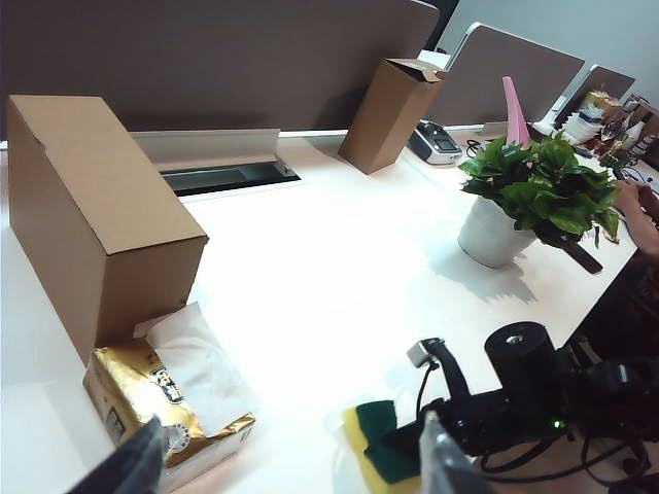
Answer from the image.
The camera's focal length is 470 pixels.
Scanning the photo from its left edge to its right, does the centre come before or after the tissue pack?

after

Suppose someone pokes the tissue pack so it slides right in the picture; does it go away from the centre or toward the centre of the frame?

toward the centre

